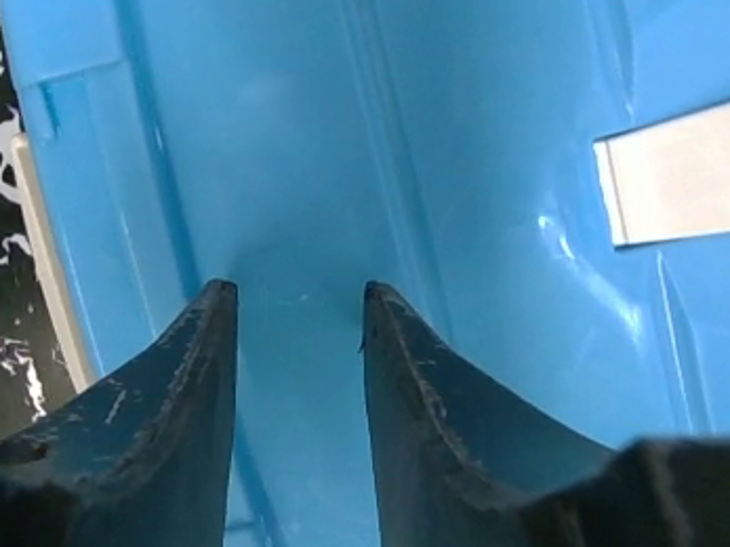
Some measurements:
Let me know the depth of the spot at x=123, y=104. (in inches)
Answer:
5.6 inches
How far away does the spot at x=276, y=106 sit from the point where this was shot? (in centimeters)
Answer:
14.4 centimeters
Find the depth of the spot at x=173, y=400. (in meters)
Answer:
0.092 meters
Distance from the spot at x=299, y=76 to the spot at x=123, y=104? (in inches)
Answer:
1.2 inches
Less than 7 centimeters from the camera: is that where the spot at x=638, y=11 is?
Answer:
nope
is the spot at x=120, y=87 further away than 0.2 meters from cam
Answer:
nope
